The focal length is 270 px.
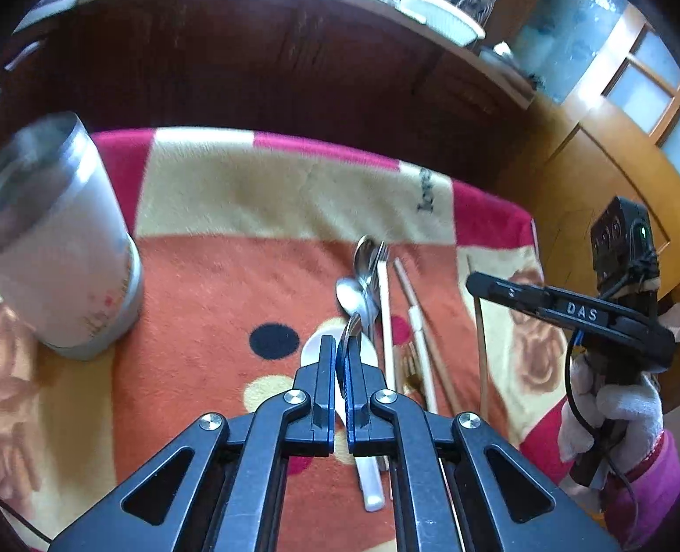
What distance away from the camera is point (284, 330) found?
0.191 m

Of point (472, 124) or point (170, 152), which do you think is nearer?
point (170, 152)

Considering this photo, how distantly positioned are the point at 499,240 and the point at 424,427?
0.378 metres

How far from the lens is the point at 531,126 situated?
78.5cm

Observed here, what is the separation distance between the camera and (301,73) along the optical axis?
2.159ft

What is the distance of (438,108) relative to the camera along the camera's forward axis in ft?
2.615

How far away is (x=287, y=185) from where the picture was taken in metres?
0.227

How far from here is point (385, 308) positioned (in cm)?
22.0

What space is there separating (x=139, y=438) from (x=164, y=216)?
0.168m

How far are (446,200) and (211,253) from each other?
27.0cm

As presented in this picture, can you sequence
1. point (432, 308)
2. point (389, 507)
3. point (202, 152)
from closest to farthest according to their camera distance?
point (389, 507) < point (202, 152) < point (432, 308)

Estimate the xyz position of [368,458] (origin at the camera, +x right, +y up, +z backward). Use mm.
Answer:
(20, -123, -151)

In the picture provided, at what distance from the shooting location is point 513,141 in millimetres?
888

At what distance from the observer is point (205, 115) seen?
702mm

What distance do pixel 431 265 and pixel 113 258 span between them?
0.932 ft

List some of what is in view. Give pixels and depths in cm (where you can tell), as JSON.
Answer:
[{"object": "tall cup", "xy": [64, 240]}, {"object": "fork", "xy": [381, 257], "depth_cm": 24.5}, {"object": "white ladle", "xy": [371, 485], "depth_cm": 14.1}, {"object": "metal spoon", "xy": [350, 336]}, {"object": "blanket", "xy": [200, 301], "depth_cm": 17.7}, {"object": "chopsticks", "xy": [417, 327], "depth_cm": 23.6}]

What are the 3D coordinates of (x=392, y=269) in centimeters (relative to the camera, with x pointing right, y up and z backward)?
(5.2, 0.6, -26.1)

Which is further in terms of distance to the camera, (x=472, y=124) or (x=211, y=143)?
(x=472, y=124)
